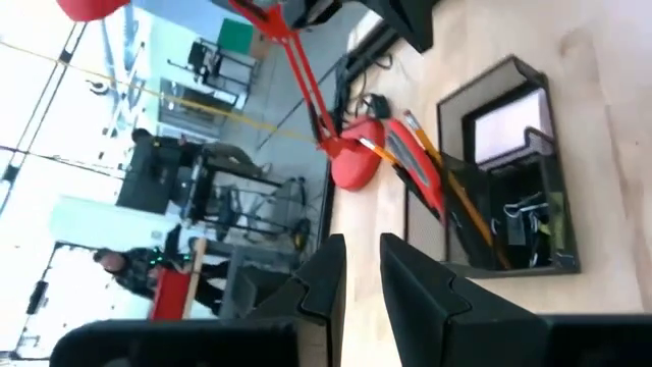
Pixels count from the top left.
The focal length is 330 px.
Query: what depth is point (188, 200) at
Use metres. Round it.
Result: 2.59
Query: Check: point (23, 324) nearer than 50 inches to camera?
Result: no
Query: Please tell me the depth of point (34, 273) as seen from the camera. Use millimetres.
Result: 2925
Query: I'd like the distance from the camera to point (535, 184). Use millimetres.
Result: 303
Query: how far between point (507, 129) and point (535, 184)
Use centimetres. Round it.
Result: 7
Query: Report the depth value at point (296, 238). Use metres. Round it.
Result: 2.80
